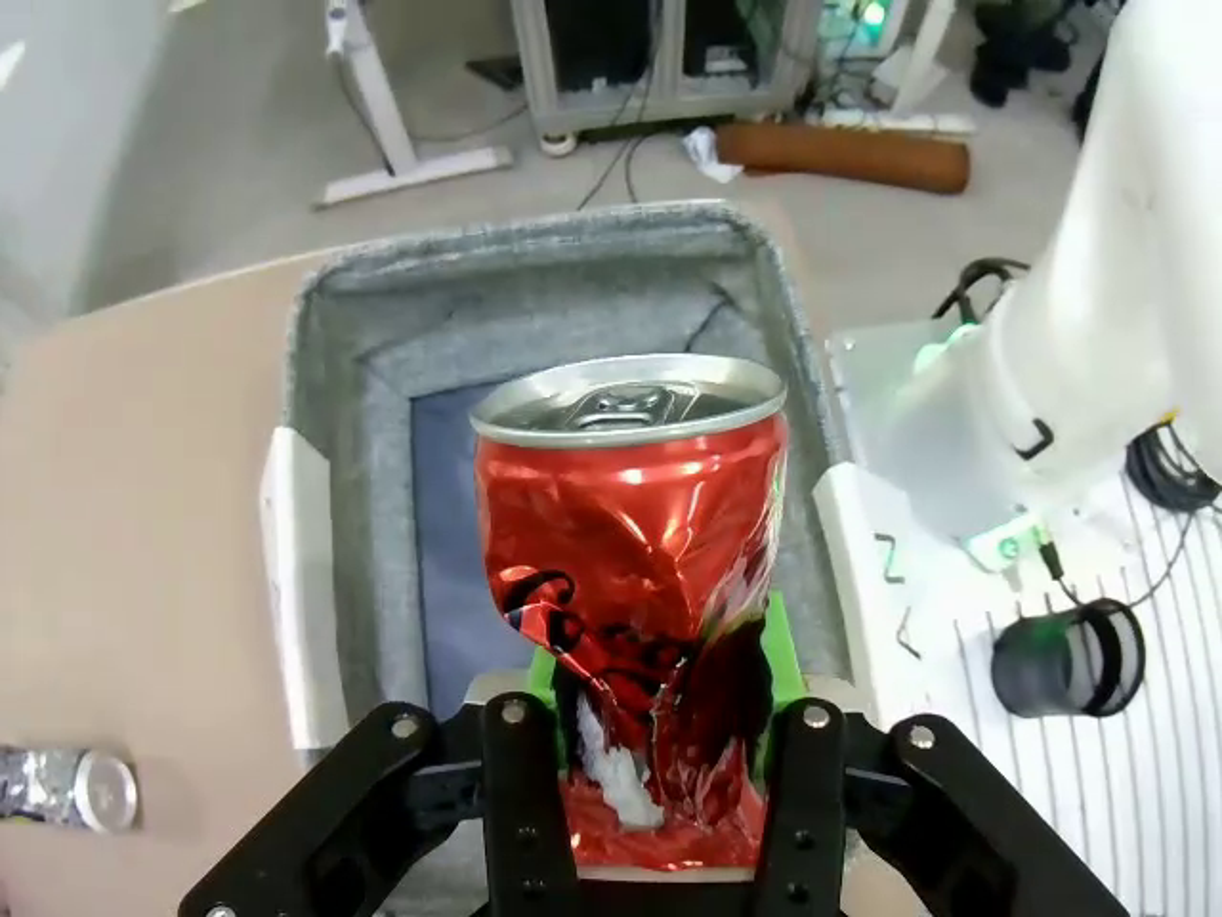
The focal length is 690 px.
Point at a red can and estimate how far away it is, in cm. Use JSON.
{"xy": [631, 472], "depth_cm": 9.8}
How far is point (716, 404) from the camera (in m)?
0.13
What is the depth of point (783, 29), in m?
1.19
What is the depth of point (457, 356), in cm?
36.4
